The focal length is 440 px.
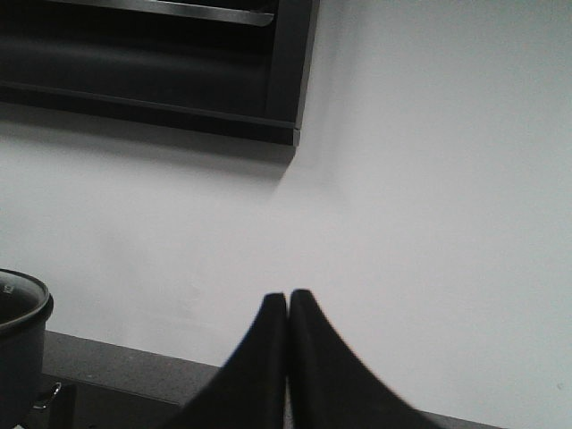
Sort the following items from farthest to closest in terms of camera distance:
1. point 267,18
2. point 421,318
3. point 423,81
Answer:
point 421,318
point 423,81
point 267,18

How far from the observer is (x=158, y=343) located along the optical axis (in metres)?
0.601

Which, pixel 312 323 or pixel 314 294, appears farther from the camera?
pixel 314 294

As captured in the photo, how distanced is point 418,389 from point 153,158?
46.3 centimetres

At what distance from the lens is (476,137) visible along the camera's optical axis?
1.761 feet

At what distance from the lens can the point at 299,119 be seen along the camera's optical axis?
1.683 feet

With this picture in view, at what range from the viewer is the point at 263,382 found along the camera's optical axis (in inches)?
2.84

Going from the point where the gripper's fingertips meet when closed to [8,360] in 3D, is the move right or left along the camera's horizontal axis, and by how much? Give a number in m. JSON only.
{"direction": "left", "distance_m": 0.198}

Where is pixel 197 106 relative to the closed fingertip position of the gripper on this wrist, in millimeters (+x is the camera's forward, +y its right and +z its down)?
(402, -110, -148)

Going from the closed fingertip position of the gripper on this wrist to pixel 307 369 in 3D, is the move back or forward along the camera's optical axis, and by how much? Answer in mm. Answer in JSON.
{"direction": "back", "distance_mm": 38}

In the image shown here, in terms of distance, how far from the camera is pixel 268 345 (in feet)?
0.278

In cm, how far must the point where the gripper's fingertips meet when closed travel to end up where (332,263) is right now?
46.0

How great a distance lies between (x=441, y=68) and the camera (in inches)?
20.65

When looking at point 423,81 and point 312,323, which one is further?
point 423,81

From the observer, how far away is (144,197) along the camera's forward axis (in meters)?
0.580

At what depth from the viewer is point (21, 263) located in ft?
2.000

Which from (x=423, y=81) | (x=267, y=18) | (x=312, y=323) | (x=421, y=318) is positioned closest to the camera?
(x=312, y=323)

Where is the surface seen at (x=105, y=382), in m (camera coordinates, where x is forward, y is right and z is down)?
(0.519, -0.216, 0.208)

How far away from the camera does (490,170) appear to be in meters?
0.543

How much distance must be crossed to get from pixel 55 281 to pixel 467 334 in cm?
55.7

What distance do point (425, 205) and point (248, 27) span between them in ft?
0.999

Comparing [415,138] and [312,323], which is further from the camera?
[415,138]

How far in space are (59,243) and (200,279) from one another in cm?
20.1

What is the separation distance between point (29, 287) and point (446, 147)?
47.7 cm

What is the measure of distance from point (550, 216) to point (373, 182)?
8.72 inches

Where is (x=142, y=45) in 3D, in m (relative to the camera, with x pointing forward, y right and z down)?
(0.531, -0.177, -0.193)

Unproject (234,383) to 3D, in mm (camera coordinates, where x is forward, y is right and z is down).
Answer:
(72, -9, 29)
